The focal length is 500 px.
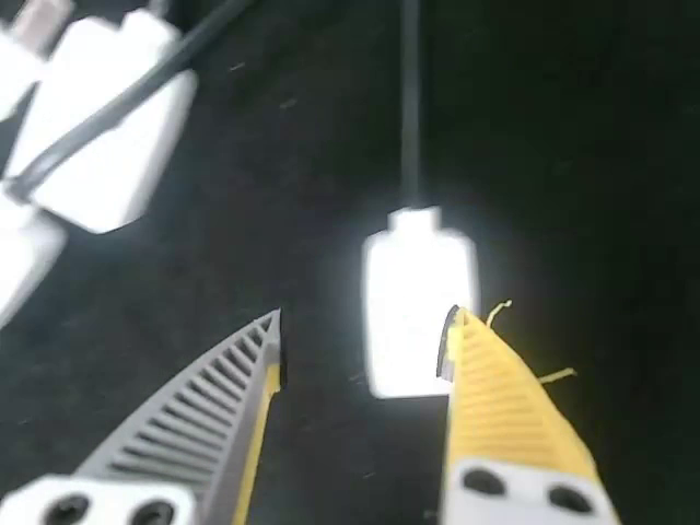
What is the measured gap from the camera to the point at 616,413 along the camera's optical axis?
17.7 cm

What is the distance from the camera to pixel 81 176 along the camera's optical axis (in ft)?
0.429

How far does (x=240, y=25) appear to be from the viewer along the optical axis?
144 millimetres

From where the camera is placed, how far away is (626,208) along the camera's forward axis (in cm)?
15.9

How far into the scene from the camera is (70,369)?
17.1 centimetres

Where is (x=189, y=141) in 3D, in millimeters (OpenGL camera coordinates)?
(-45, 35, -152)

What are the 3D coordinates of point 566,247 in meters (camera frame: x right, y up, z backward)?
(0.074, 0.002, -0.162)

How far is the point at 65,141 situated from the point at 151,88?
2.6cm

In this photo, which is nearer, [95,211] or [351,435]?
[95,211]

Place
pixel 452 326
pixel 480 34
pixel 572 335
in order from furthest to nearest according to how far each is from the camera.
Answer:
pixel 572 335 → pixel 480 34 → pixel 452 326

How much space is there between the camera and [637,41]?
0.146m

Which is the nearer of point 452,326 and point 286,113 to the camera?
point 452,326

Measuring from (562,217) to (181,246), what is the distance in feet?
0.402

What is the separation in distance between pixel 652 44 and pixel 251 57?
0.387 feet

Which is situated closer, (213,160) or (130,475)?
(130,475)

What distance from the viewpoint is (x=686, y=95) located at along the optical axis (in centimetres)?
15.0

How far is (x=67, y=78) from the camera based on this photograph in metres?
0.124

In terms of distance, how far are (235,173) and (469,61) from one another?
3.06 inches

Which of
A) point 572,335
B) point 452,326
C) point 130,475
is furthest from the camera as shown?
point 572,335

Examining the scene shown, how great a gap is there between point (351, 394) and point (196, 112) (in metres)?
0.106

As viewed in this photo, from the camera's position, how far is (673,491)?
0.186 meters

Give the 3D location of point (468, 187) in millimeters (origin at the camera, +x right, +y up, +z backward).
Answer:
(41, 21, -157)

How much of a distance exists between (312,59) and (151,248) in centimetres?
7.7
